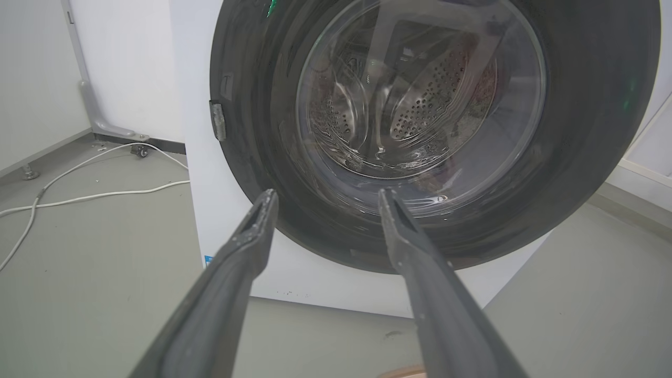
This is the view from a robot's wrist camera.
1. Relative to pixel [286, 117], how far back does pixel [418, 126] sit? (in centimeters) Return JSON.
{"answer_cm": 7.7}
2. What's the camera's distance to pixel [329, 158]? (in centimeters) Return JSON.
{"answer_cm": 41.0}
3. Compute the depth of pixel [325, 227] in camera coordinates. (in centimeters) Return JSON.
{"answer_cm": 41.8}
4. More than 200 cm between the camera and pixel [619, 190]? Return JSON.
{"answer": false}
